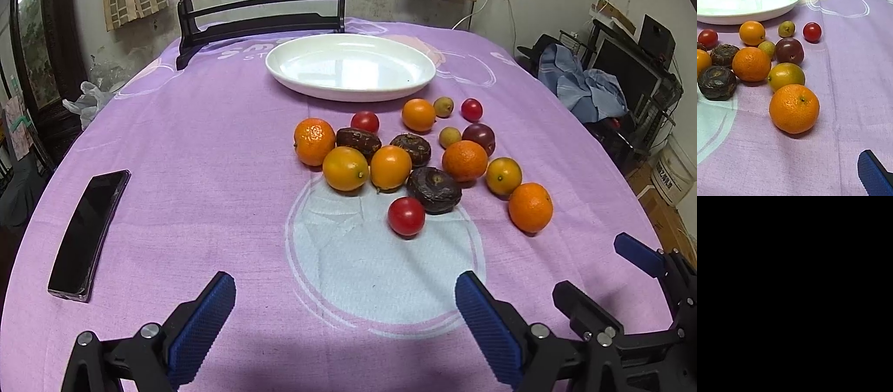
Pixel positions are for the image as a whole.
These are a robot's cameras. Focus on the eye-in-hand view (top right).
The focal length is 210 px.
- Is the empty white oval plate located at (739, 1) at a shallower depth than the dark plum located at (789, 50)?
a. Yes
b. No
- b
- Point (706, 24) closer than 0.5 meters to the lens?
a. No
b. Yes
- b
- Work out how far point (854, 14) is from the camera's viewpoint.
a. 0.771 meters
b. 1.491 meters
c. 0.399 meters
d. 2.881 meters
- c
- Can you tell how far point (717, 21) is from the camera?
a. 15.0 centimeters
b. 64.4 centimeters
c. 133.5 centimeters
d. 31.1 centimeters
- d
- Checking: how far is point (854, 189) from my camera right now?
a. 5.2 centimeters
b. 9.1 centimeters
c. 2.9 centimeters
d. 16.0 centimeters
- d
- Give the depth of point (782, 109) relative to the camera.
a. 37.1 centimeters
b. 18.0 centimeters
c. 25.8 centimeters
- b
